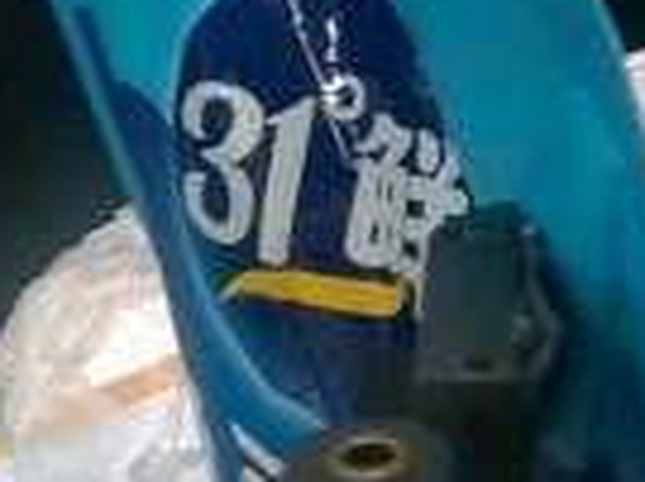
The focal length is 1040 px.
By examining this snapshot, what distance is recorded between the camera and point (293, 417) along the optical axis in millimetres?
158

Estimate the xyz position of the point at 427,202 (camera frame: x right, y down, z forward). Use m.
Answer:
(0.013, -0.005, 0.123)

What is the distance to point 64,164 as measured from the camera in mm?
1175

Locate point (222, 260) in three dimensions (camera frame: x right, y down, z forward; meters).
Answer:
(-0.014, 0.003, 0.156)

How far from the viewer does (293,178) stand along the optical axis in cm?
13.8

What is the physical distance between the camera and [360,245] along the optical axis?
0.135 meters

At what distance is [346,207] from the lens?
0.438 feet

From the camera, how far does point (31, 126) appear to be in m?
1.142

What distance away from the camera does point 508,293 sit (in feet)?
0.286

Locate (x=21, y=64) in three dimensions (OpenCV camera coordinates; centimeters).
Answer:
(-29.7, -17.9, 110.8)

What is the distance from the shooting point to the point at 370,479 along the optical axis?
6.8 cm

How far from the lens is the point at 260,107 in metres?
0.135
